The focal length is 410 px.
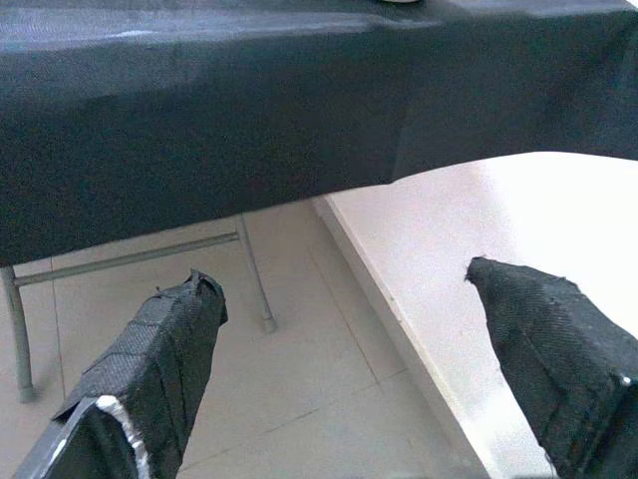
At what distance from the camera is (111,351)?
0.067 metres

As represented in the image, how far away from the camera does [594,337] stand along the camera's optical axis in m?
0.065

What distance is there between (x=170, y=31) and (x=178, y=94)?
2.4 cm

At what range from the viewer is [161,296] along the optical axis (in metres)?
0.084

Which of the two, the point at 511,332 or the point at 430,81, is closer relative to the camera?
the point at 511,332

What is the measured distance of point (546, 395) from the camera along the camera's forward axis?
0.071 m

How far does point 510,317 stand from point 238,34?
5.85 inches

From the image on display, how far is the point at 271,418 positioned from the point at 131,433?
30.15 inches

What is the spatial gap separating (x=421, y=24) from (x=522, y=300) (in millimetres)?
161

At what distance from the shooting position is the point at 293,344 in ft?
2.713

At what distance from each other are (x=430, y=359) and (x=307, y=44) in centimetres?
69.5

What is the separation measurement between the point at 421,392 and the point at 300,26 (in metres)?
0.780

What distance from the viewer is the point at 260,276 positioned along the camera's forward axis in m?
0.876

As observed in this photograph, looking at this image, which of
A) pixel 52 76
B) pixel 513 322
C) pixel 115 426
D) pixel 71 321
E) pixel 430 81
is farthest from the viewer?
pixel 71 321

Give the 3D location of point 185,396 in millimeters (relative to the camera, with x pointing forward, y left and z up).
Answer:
(77, 27, -30)

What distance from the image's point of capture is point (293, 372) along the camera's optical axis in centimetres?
80.4

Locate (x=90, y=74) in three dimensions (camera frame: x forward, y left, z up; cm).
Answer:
(14.5, 8.5, 6.0)

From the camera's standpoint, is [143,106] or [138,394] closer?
[138,394]

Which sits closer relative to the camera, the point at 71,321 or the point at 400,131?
the point at 400,131

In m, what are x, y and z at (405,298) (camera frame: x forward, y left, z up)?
(0.775, -0.155, -0.115)

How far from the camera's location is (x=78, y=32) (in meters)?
0.148

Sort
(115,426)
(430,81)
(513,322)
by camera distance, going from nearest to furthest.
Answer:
(115,426) → (513,322) → (430,81)

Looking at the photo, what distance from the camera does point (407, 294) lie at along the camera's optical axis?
769mm
